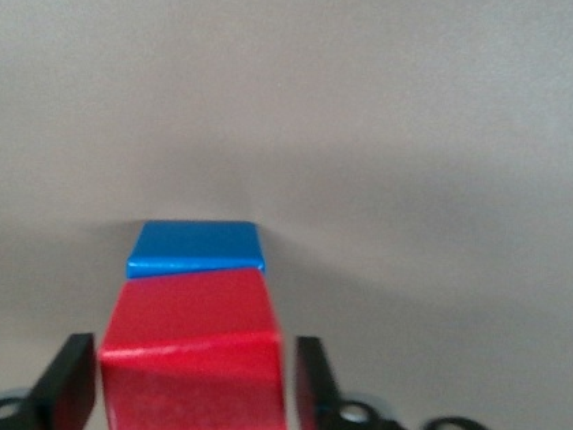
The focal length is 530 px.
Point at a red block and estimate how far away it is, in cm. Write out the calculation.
Pixel: (190, 354)
Edge pixels: (103, 393), (281, 375)
Span in pixels = √((281 − 103)² + (393 − 375)²) = 179 px
True span ≈ 4.8 cm
Distance from the camera = focal length × true span / span in pixels = 530 × 4.8 / 179 = 14.2 cm
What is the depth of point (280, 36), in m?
0.219
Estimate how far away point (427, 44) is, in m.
0.221
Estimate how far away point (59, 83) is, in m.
0.220
